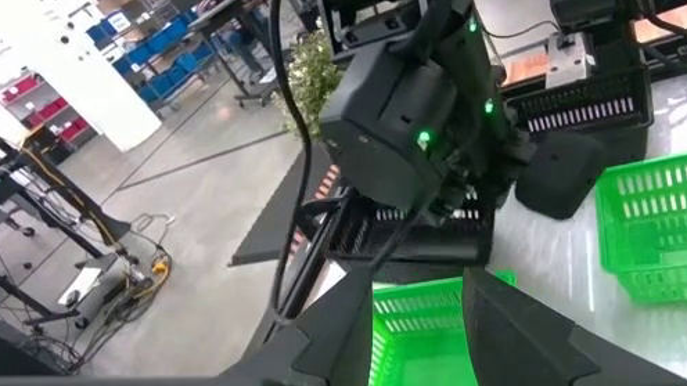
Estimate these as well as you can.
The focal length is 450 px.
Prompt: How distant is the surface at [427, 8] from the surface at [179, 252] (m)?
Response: Roughly 3.049 metres.

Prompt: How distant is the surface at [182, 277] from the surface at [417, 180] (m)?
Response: Roughly 2.733 metres.

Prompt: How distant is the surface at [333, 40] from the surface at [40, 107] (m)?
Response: Roughly 5.616 metres.

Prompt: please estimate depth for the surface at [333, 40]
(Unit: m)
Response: Estimated at 0.271 metres.

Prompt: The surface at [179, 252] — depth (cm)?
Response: It's 302.1 centimetres away.

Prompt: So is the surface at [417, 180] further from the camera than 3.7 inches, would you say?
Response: yes

